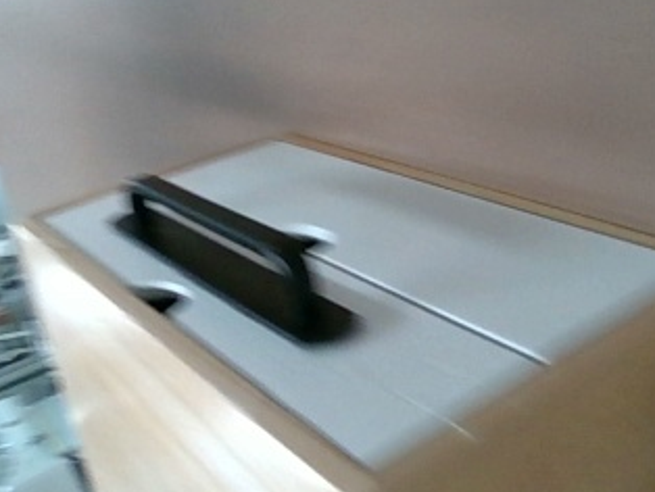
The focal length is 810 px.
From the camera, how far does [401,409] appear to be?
27.0 cm

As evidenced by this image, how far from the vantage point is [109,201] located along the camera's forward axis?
492 mm

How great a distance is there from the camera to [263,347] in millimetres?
318

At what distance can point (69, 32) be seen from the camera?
880 millimetres

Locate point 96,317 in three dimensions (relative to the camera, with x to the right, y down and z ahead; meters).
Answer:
(-0.115, 0.036, 0.397)

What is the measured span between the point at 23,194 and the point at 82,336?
99.0 cm

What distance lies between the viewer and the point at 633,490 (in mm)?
325

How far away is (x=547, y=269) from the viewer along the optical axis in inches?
13.47

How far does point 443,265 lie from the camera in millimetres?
357

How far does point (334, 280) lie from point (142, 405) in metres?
0.112

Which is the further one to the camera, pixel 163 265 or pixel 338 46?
pixel 338 46

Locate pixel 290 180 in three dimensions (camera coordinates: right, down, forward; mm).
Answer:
(-22, -39, 482)

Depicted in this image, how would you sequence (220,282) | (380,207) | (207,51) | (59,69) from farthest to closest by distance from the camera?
1. (59,69)
2. (207,51)
3. (380,207)
4. (220,282)

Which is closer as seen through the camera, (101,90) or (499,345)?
(499,345)

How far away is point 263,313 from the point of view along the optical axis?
1.098 ft

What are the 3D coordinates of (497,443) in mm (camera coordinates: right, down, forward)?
(54, 63, 262)

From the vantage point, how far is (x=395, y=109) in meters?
0.477

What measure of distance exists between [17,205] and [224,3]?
3.115 ft

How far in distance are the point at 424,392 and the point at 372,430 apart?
1.01 inches

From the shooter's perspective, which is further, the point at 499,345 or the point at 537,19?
the point at 537,19

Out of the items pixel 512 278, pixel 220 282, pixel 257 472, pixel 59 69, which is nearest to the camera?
pixel 257 472

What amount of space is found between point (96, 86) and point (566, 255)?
0.656 metres

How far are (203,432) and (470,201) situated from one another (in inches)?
7.26
